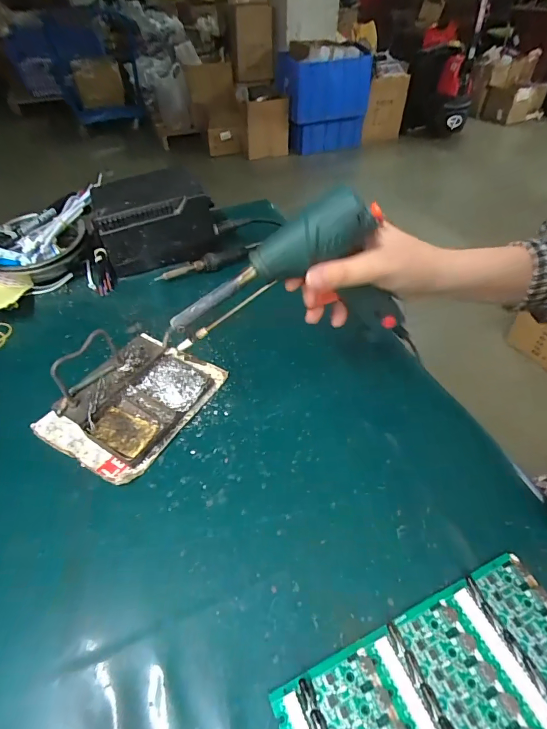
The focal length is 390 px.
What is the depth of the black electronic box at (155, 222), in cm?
52.5
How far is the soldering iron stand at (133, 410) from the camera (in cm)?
35.3
